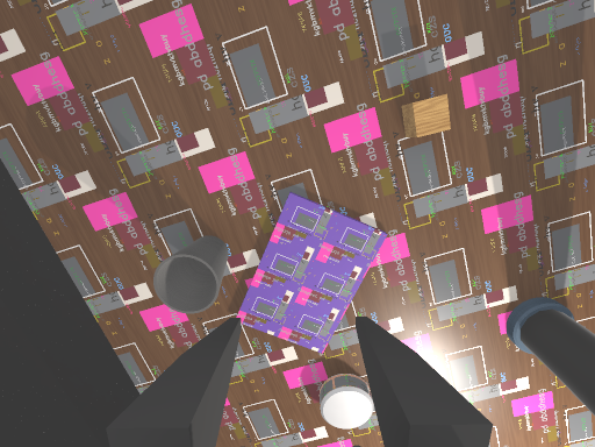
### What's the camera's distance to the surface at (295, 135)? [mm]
393 millimeters

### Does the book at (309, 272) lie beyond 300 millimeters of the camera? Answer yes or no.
yes

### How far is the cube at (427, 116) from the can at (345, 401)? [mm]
425 millimeters

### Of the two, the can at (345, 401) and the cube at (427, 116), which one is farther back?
the can

